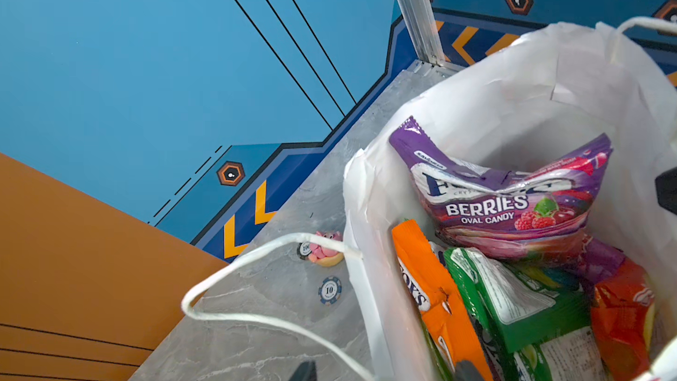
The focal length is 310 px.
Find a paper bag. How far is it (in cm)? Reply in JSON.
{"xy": [529, 87], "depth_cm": 22.8}
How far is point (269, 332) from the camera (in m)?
0.492
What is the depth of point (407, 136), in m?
0.210
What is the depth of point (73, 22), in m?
0.354
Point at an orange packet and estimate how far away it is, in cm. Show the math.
Location: (437, 309)
Edge pixels: (429, 338), (469, 319)
Apparent span = sqrt((469 - 429)^2 + (338 - 319)^2) = 44 px
Real span ≈ 2.7 cm
Distance = focal length * real span / apparent span = 310 * 2.7 / 44 = 19.0 cm
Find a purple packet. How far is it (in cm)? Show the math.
Location: (505, 197)
Edge pixels: (415, 187), (594, 200)
Apparent span = sqrt((594 - 415)^2 + (200 - 187)^2) = 179 px
Real span ≈ 10.6 cm
Distance = focal length * real span / apparent span = 310 * 10.6 / 179 = 18.4 cm
